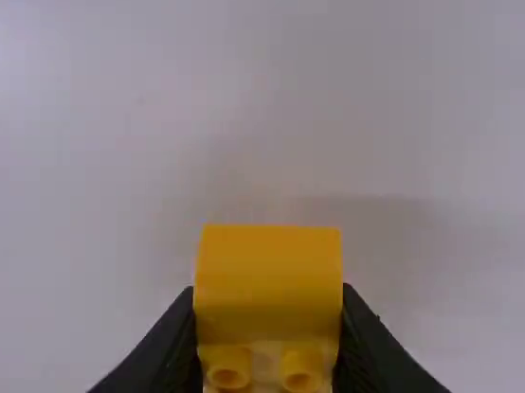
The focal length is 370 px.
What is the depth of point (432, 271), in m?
0.115
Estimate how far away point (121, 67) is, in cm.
10.0
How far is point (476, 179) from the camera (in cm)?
10.5
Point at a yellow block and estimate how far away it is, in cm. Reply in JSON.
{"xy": [268, 294], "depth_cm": 7.8}
